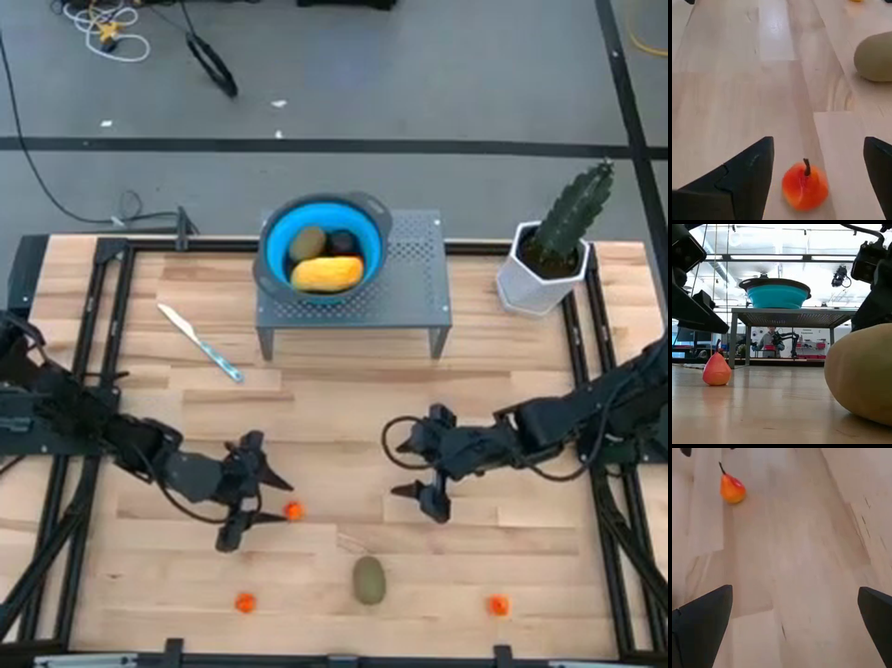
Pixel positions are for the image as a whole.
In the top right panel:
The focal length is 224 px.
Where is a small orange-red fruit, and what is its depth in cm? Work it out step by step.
Position in the image: (805, 185)
Endpoints: (788, 170), (822, 204)
Apparent size = √((822 − 788)² + (204 − 170)²) = 48 px
Physical size ≈ 3.2 cm
Depth = focal length × physical size ÷ apparent size = 224 × 3.2 ÷ 48 = 14.9 cm
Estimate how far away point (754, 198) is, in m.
0.08
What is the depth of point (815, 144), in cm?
18.6
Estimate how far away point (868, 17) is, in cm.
34.7
